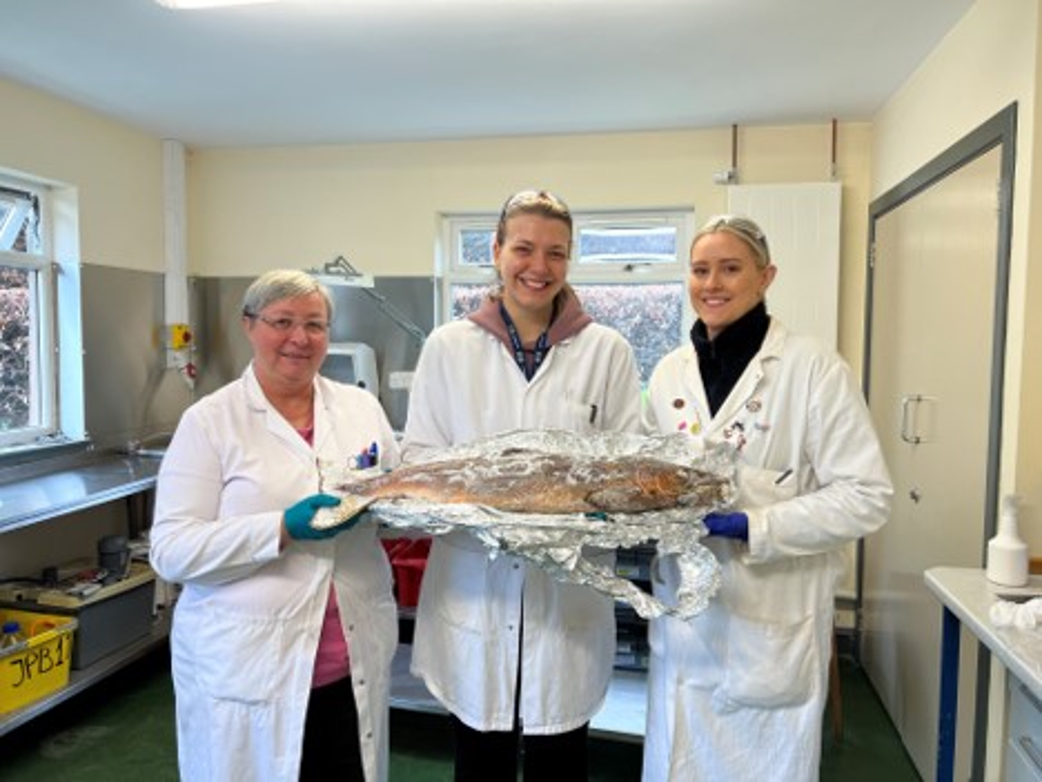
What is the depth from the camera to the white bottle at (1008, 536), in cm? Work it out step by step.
Edge pixels: (1007, 495), (1007, 587)
Actual size across the view ≈ 21.9 cm
Size in pixels = 587 - 495 = 92 px
Focal length ≈ 740 px
Depth = focal length × actual size / size in pixels = 740 × 21.9 / 92 = 176.2 cm
